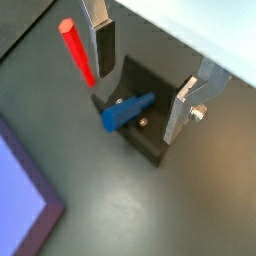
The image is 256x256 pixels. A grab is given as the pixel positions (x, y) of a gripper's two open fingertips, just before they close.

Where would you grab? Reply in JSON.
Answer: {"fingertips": [[63, 56], [87, 39]]}

